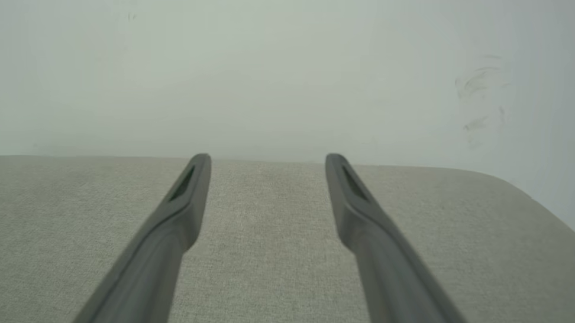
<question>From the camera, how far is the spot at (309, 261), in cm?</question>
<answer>29.5</answer>
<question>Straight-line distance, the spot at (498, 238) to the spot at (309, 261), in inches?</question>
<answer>9.0</answer>
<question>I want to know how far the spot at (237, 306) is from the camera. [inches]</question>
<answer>9.8</answer>
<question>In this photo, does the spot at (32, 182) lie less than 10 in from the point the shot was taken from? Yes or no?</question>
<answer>No</answer>
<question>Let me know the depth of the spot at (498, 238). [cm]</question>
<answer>34.8</answer>
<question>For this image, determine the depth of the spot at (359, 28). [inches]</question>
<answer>23.0</answer>
